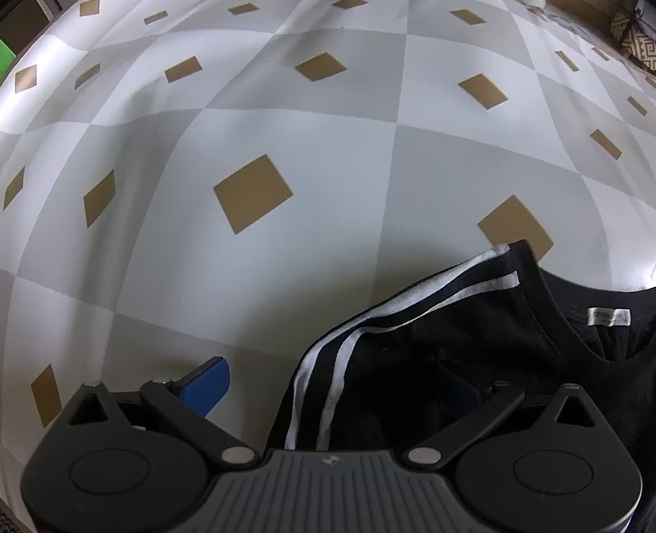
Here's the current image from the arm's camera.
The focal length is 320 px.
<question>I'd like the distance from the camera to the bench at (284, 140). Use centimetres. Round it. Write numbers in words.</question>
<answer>twenty-one centimetres</answer>
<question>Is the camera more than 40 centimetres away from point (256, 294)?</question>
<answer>no</answer>
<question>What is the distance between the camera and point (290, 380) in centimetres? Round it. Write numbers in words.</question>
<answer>fifteen centimetres</answer>
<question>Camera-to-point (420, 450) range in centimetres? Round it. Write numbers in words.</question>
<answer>six centimetres</answer>
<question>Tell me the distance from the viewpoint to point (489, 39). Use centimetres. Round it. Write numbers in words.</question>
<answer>thirty centimetres</answer>
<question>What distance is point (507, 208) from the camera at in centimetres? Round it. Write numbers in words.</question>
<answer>eighteen centimetres</answer>
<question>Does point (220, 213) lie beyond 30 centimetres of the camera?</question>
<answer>no</answer>
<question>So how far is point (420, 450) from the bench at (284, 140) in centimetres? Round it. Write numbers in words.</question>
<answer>twenty-one centimetres</answer>
